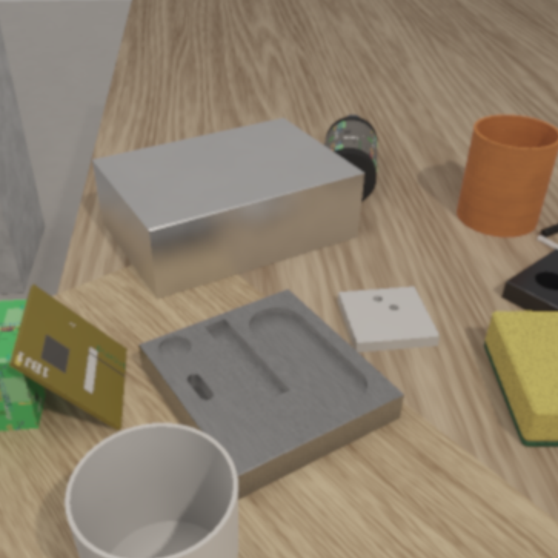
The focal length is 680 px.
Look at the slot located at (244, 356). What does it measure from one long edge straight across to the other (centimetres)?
1.9 cm
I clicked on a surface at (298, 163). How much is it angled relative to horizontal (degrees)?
0°
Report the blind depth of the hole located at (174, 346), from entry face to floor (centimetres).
0.4 cm
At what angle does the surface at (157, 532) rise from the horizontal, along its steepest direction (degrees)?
1°
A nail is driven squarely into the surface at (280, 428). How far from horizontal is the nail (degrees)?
90°
